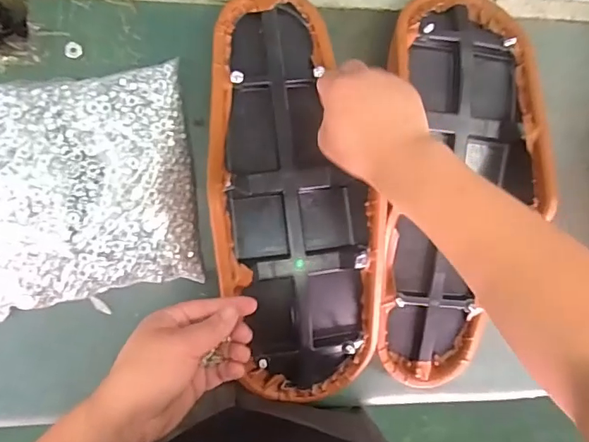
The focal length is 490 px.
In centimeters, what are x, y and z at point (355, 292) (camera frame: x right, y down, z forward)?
(7.2, 8.4, 57.5)

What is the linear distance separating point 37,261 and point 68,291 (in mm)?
47

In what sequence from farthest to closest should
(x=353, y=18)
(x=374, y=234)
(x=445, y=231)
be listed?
(x=353, y=18) > (x=374, y=234) > (x=445, y=231)

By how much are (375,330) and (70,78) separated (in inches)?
17.62

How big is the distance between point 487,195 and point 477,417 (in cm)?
137.5

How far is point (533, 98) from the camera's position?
0.55m

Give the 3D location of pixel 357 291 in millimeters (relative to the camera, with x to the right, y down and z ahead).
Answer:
(74, 82, 575)

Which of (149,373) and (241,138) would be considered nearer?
(149,373)

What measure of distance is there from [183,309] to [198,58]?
1.001 feet

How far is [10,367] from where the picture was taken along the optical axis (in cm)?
57.6

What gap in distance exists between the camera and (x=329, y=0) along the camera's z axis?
1.926ft

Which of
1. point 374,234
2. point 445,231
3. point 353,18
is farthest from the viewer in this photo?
point 353,18

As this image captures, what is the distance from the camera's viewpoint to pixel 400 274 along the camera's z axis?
0.59 m

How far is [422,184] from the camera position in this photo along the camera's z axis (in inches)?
14.32

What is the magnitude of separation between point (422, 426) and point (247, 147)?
124.5cm

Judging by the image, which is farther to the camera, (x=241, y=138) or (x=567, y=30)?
(x=567, y=30)

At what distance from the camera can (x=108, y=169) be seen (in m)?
0.52

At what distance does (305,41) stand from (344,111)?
0.573 ft

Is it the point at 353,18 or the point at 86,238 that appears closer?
the point at 86,238

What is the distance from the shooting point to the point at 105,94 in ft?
1.70

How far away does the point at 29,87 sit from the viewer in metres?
0.52

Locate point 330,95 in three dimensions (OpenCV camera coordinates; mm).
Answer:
(31, -110, 421)

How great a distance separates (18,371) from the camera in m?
0.57
